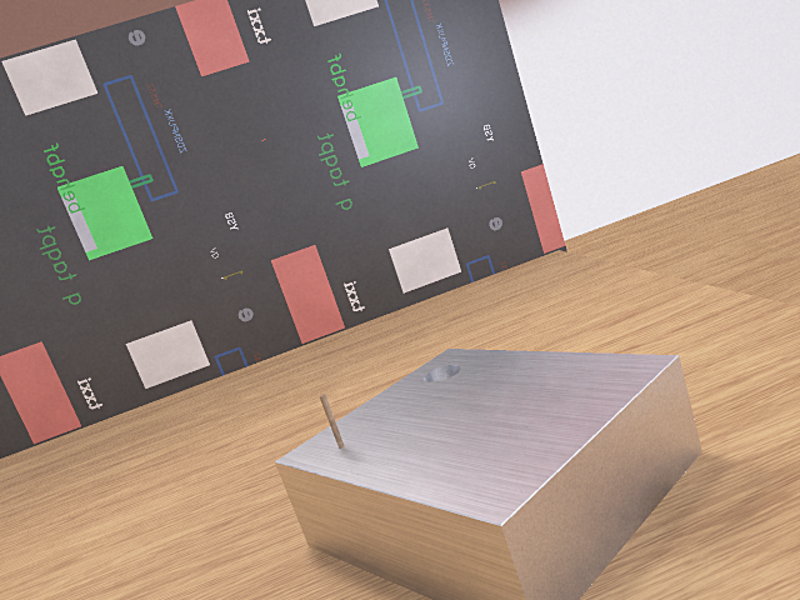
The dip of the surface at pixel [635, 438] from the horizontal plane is 90 degrees.
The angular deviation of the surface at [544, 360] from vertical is 90 degrees.
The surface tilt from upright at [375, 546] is 0 degrees.
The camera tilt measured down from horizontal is 13 degrees.
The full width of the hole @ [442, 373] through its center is 27mm.
